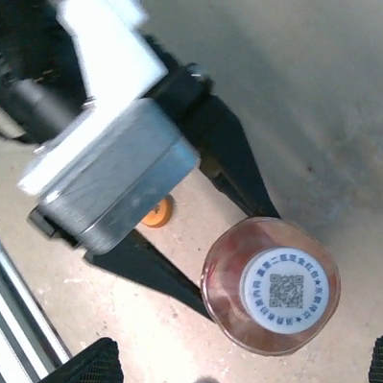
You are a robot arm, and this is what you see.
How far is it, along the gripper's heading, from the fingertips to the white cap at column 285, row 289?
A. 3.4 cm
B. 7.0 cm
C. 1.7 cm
A. 3.4 cm
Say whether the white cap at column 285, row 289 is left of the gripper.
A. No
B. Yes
A. No
